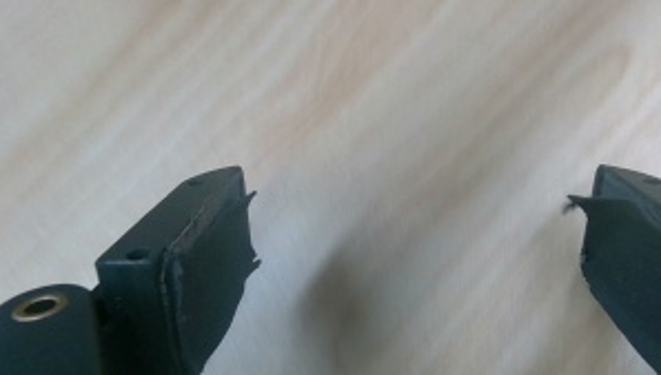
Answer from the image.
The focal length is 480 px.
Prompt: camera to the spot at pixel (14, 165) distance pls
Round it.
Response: Around 16 cm.

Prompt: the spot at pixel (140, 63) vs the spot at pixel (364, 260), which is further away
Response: The spot at pixel (140, 63).

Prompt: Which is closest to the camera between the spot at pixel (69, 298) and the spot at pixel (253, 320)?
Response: The spot at pixel (69, 298).

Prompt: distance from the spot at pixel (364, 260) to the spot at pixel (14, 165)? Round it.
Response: Around 11 cm.

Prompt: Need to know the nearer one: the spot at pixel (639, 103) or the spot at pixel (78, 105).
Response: The spot at pixel (639, 103).

